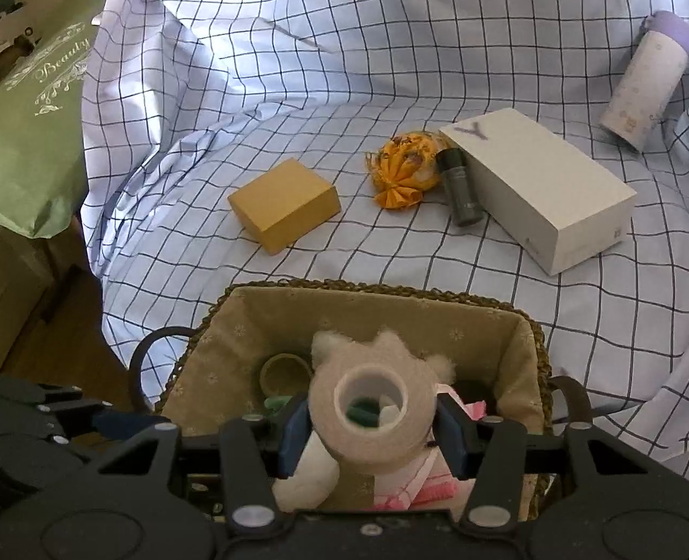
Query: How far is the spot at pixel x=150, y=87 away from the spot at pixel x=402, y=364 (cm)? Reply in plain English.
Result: Looks like 53.3 centimeters.
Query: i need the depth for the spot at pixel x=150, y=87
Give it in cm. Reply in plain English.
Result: That's 46.2 centimeters.
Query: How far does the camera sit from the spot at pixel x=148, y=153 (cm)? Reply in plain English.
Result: Approximately 48.6 centimeters.
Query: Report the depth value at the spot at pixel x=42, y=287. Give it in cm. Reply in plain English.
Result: Around 143.1 centimeters.
